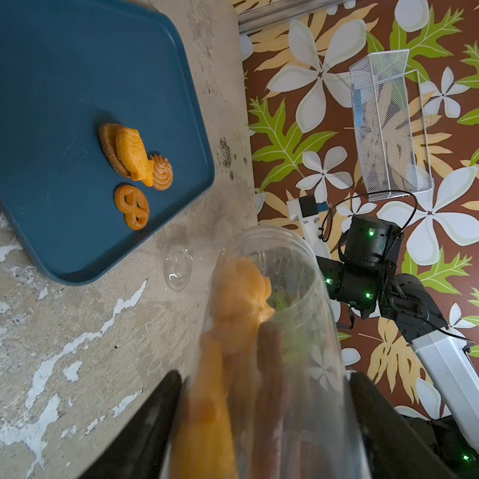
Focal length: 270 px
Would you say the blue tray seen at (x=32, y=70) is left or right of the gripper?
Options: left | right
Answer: left
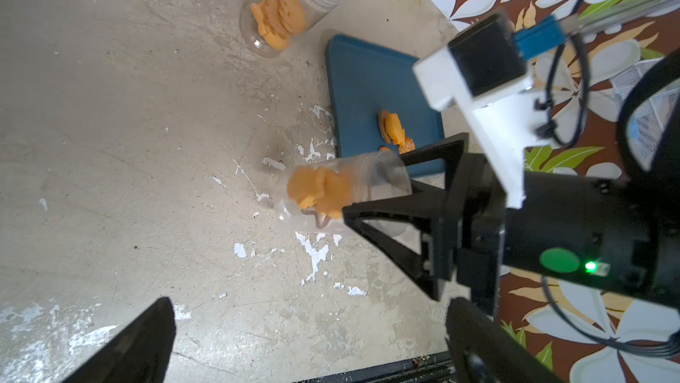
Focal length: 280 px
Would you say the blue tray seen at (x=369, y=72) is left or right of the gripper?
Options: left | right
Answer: right
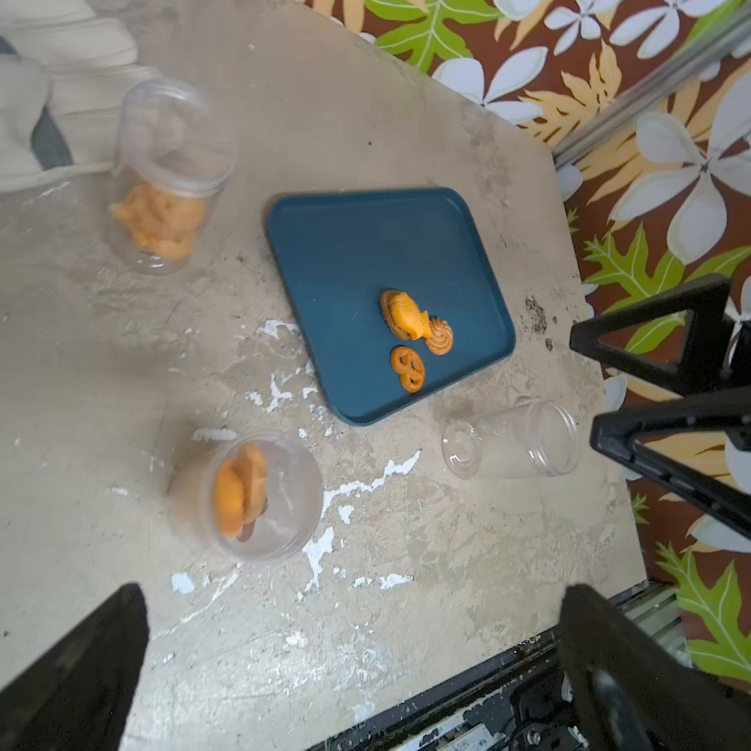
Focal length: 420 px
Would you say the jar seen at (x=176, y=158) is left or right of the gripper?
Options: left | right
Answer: left
